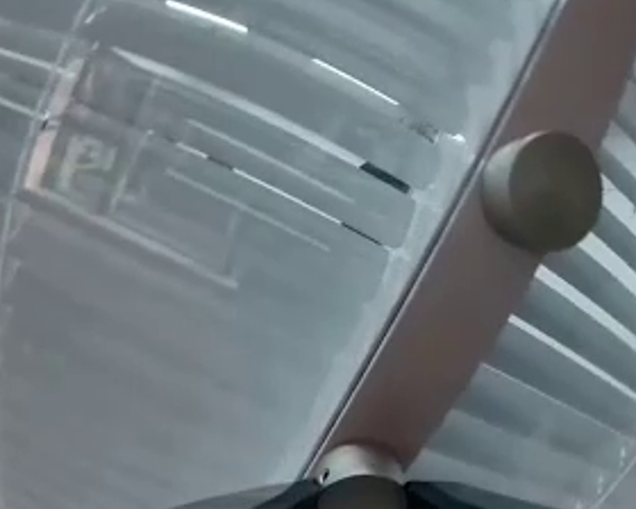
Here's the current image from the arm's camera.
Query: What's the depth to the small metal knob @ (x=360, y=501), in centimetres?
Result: 8.3 cm
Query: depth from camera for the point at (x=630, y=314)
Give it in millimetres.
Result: 112 mm
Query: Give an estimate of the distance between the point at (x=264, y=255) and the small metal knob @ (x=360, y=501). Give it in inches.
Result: 3.3 in
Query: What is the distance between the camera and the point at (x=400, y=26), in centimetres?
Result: 10.6 cm
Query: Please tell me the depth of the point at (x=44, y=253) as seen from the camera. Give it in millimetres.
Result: 131 mm
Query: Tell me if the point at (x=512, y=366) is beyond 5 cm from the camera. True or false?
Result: true
